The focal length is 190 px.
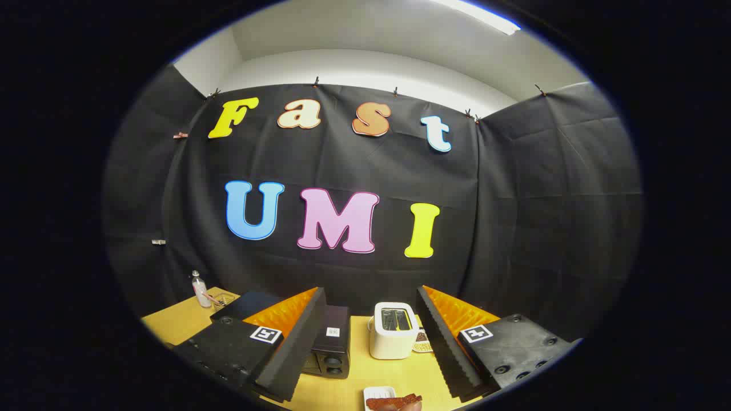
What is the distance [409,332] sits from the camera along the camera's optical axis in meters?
0.374

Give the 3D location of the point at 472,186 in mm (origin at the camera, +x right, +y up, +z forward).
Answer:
(581, 171, 953)

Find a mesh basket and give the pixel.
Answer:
(224, 298)

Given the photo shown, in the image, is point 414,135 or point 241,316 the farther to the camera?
point 414,135

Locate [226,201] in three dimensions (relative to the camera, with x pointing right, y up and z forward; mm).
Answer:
(-712, 63, 724)

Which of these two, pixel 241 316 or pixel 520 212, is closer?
pixel 241 316

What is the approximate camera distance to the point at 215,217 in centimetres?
70.2

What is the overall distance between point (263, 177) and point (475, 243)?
3.788 feet

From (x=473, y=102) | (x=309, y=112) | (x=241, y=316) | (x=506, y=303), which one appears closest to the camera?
(x=241, y=316)

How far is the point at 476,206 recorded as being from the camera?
3.123 ft

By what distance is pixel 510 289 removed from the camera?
2.060 feet

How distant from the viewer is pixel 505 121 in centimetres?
73.3

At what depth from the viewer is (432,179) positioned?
2.995ft

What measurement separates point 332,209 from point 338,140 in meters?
0.389

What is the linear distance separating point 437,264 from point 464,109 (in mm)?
1188

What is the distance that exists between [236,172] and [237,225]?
30.4 cm

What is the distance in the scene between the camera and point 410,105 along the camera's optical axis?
0.930 m

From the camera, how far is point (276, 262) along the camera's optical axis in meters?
0.755
